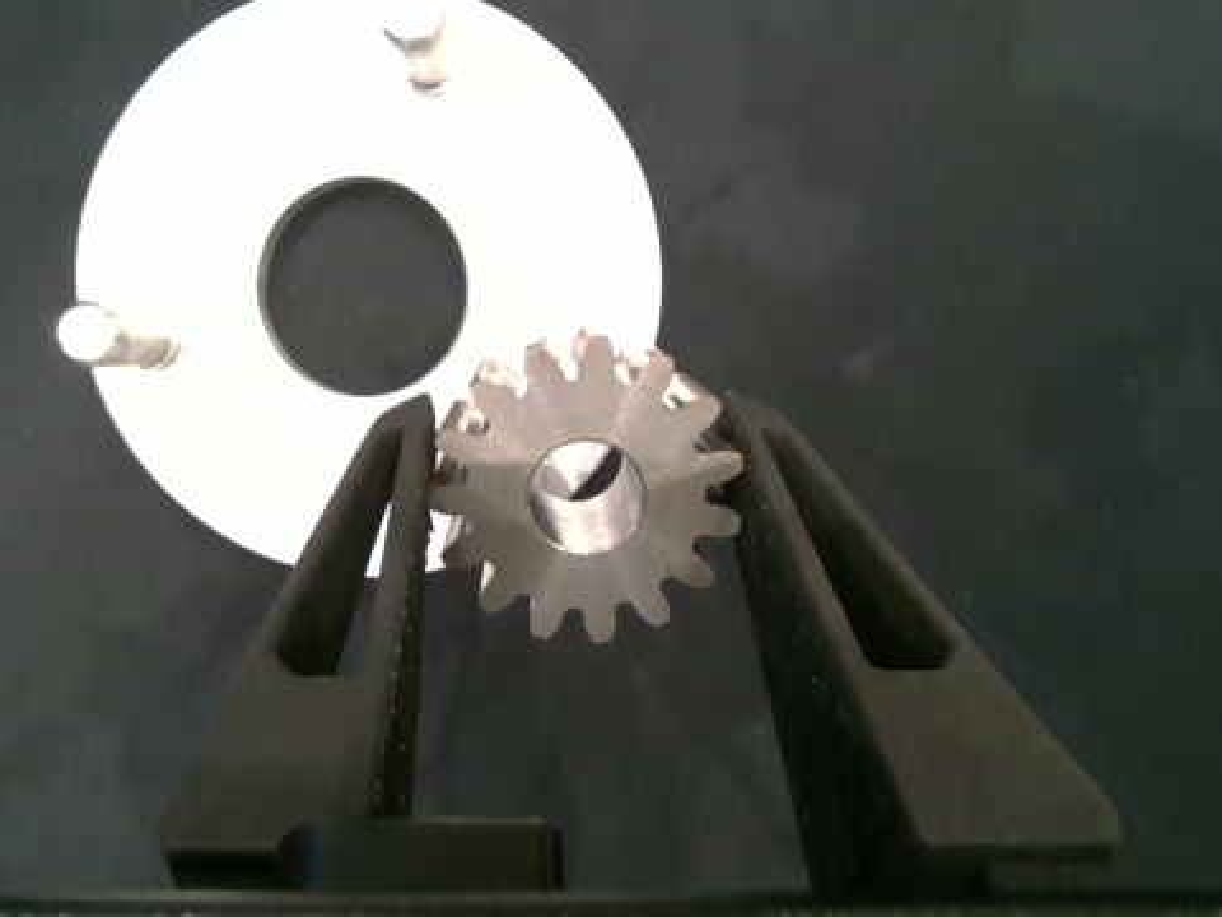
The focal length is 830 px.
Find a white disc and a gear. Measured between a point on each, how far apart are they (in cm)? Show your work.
White disc: pixel (278, 113), depth ≈ 19.6 cm
Gear: pixel (523, 482), depth ≈ 11.0 cm
Difference in the image plane ≈ 10.2 cm
Depth difference = 19.6 - 11.0 = 8.6 cm
Total distance = √(difference in the image plane² + depth difference²) = √(10.2² + 8.6²) = 13.3 cm
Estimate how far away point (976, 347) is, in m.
0.197
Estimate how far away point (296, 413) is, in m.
0.200
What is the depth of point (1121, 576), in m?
0.200
